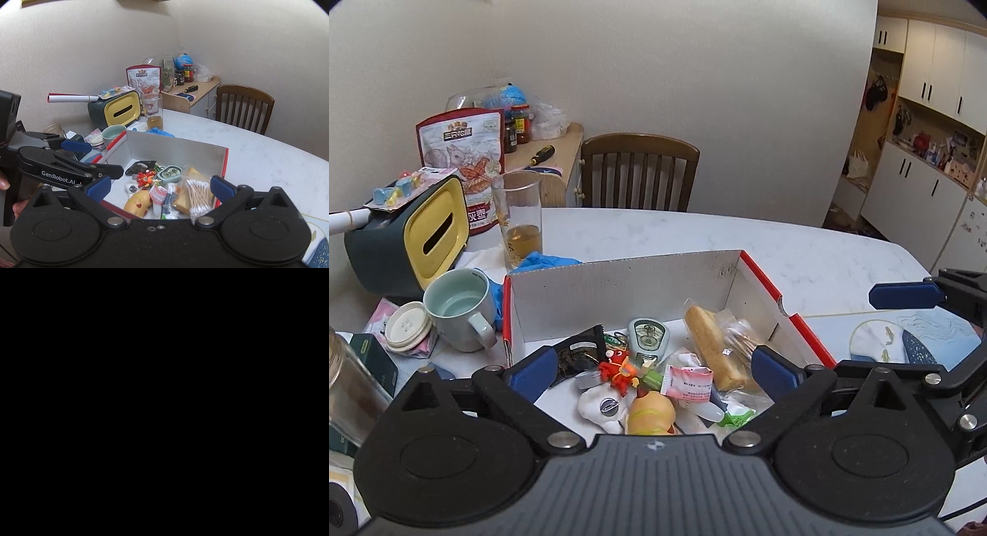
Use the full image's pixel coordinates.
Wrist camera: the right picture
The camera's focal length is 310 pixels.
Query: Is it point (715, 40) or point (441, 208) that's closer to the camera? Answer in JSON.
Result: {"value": "point (441, 208)"}
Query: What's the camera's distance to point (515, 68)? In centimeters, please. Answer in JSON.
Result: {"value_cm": 87.7}
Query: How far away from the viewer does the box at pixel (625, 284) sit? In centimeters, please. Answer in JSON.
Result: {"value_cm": 34.8}
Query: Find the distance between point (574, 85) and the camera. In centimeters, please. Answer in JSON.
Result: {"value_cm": 97.0}
